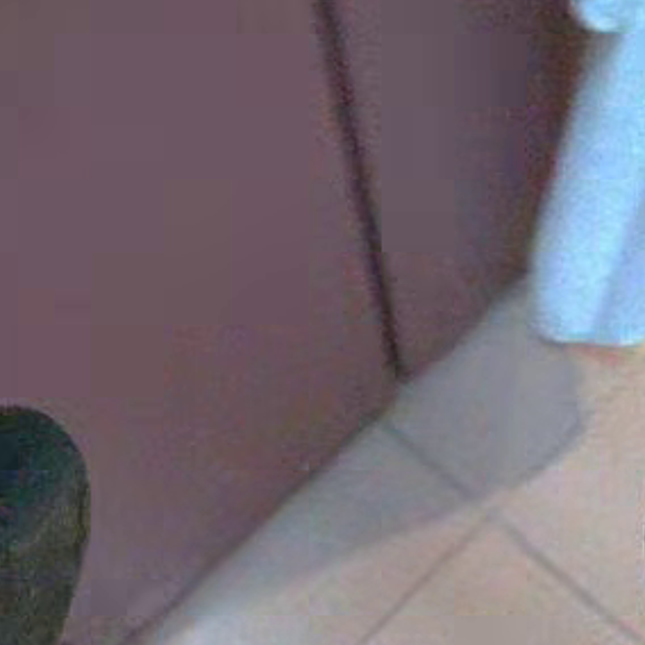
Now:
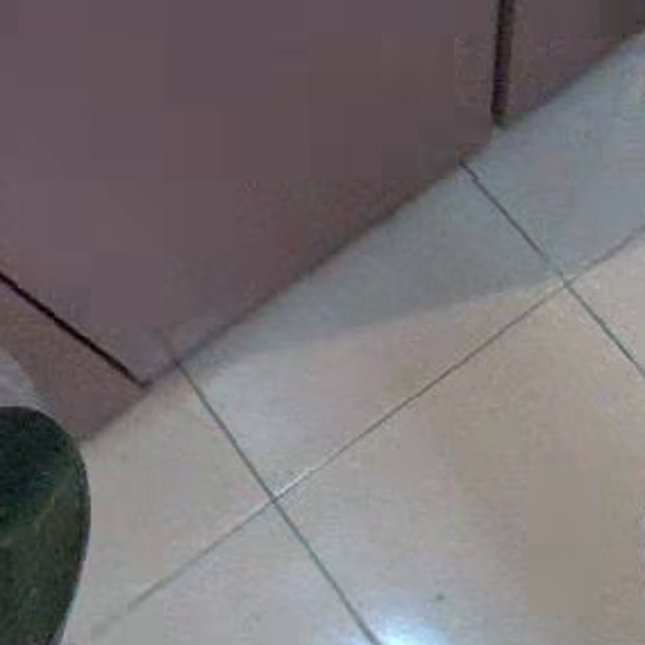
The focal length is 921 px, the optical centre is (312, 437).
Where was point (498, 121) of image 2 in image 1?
[400, 376]
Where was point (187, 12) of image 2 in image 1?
[91, 353]
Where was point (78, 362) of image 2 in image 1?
out of view
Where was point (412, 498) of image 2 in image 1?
out of view
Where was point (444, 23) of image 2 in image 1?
[328, 315]
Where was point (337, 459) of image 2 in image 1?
out of view
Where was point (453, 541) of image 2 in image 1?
out of view
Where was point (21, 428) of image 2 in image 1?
on the gripper
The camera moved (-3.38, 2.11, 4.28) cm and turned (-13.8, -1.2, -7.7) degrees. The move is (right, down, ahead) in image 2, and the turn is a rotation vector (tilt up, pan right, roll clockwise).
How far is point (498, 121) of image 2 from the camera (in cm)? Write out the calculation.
Same point in image 1: (400, 376)
Lens distortion: small
Without the rotation = (400, 376) rotated by (13.8, 1.2, 7.7) degrees = (447, 160)
Disparity in x = 447 - 498 = -51 px
Pixels from centre = 447 - 312 = 135 px
Depth = (focal length * move right - pixels from centre * move ahead) / disparity = (921 * (-3.38) - 135 * 4.28) / (-51) = (-3112.98 - 577.8) / (-51) = -3690.78 / (-51) = 72.4 cm
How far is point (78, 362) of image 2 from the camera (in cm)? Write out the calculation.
Same point in image 1: out of view, so can't triangulate
Depth by eye ≈ 64.9 cm
